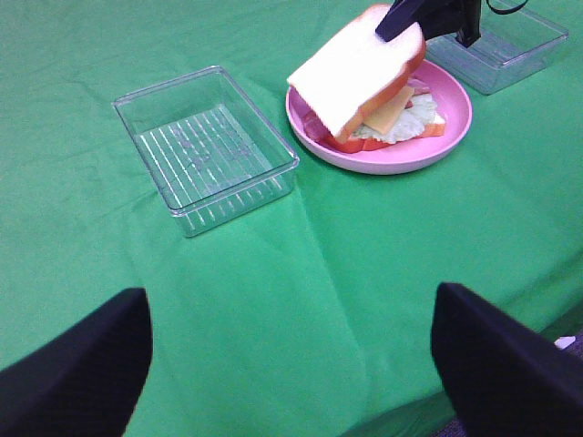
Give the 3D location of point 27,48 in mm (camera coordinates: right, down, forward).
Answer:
(-380, -218, 659)

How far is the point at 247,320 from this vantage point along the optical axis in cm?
38.1

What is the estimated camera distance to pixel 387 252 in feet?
1.389

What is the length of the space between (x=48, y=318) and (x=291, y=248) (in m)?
0.217

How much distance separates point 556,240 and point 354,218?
189 mm

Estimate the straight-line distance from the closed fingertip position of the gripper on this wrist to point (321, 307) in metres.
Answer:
0.275

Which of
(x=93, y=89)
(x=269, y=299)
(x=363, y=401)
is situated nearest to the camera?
(x=363, y=401)

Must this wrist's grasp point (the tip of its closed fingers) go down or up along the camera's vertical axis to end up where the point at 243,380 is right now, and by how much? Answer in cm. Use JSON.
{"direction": "down", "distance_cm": 10.8}

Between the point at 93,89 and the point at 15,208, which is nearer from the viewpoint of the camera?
the point at 15,208

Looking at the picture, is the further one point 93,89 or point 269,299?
point 93,89

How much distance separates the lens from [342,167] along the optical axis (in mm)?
495

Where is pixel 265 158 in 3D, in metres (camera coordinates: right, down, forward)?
(-0.027, -0.045, 0.504)

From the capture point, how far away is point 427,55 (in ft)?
2.070

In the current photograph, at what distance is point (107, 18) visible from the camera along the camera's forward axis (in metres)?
0.714

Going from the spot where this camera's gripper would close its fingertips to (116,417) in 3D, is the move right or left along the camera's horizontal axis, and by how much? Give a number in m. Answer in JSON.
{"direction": "left", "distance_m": 0.038}

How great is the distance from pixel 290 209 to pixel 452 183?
0.175 metres

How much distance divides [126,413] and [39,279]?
359 millimetres

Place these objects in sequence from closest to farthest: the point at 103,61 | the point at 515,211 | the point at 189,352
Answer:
the point at 189,352
the point at 515,211
the point at 103,61

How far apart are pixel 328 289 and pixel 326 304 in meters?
0.014

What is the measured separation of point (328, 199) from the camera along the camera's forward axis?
0.466 metres

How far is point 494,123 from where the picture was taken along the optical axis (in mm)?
540

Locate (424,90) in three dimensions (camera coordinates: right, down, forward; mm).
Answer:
(160, -128, 533)

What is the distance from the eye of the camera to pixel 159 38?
0.673 metres

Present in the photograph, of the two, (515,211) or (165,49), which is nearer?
(515,211)

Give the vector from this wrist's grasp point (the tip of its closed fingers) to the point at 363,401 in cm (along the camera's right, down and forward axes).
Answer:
(5.6, 12.0, 21.8)

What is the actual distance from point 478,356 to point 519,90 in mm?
572

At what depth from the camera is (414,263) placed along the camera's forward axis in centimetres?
41.5
